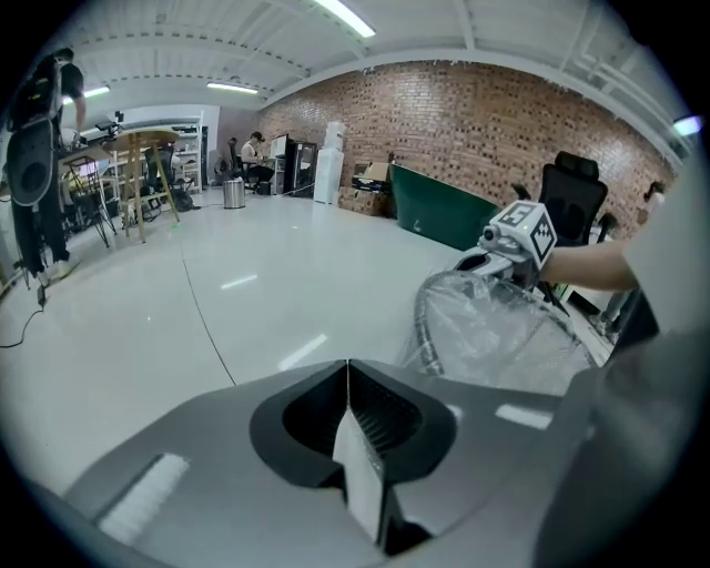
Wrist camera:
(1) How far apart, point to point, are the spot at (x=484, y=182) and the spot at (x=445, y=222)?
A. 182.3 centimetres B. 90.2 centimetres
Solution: B
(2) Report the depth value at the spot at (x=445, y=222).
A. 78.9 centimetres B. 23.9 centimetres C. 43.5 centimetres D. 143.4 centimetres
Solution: D
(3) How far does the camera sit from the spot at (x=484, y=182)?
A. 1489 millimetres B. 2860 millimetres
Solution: A
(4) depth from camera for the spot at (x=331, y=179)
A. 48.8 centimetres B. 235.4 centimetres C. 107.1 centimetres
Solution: B
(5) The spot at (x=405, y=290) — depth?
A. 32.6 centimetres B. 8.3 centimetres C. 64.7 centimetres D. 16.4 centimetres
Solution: C
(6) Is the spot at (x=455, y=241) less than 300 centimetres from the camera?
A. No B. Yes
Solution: B
